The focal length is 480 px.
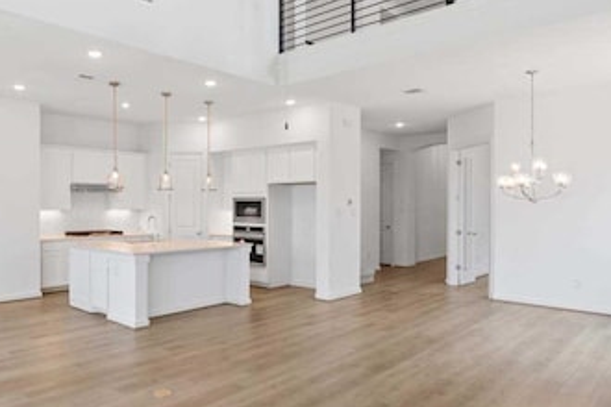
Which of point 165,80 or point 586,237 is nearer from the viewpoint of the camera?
point 165,80

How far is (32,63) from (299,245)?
18.0 ft

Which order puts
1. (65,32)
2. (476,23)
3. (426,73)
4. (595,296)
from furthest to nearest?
(595,296) → (426,73) → (476,23) → (65,32)

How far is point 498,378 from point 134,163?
707 centimetres

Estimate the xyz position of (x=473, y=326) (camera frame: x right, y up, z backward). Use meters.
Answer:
(1.89, -1.48, -6.24)

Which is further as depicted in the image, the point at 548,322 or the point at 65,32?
the point at 548,322

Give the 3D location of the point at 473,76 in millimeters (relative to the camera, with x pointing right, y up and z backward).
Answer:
(1940, 1546, -6488)

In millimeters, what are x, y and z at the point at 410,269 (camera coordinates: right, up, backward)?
(2174, -1487, -11469)

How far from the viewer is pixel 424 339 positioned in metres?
5.51

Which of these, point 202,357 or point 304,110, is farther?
point 304,110

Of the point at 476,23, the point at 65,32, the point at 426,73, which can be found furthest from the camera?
the point at 426,73

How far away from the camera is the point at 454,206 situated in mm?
9654

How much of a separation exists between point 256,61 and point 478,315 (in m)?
4.39

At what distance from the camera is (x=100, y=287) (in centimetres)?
585

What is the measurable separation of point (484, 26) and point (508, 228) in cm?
385

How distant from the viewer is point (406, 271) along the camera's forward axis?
11135 millimetres

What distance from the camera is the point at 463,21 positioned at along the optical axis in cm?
515

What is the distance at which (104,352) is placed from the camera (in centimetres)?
438

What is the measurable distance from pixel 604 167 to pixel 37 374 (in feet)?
24.0

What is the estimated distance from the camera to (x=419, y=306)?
7.35 m

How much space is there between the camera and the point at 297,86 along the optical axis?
6.57 metres

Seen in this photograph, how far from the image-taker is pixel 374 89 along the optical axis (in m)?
6.97

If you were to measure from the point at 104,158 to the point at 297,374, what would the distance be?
19.5 feet
